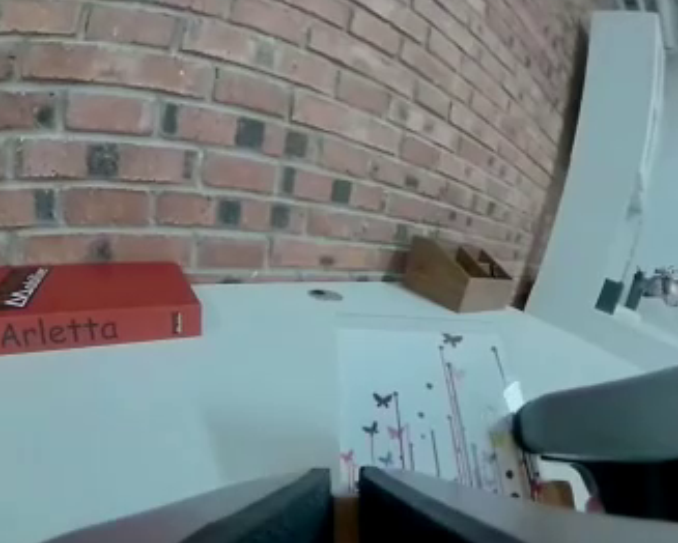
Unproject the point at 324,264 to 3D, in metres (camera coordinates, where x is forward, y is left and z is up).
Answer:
(0.570, 0.026, 0.014)

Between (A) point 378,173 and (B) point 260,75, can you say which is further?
(A) point 378,173

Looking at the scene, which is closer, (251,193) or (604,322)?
(251,193)

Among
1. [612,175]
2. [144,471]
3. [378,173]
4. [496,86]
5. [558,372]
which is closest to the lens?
[144,471]

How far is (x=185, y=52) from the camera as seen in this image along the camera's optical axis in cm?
34.7

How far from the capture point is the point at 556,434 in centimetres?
9.0

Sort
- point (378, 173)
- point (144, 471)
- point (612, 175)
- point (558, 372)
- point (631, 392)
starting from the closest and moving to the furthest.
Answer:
point (631, 392), point (144, 471), point (558, 372), point (378, 173), point (612, 175)

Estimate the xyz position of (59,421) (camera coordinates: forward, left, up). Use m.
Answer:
(0.147, 0.183, -0.089)

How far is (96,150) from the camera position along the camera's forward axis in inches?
12.66

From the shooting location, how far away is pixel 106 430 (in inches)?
6.08

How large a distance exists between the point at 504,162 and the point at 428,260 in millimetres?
472

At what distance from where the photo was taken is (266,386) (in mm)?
238

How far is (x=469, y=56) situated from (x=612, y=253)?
792 mm

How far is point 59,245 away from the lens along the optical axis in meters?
0.319

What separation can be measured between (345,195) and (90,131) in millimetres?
393

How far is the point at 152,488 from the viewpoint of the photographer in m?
0.126

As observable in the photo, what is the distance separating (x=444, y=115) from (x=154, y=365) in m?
0.693

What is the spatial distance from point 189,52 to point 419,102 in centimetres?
42.3

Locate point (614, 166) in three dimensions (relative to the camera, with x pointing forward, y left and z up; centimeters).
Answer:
(85.2, -92.2, 39.1)

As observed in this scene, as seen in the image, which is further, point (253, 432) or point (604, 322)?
point (604, 322)

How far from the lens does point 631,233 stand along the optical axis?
0.889 metres

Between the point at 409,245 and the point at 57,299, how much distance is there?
2.049 ft

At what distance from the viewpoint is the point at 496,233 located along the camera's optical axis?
0.907 meters
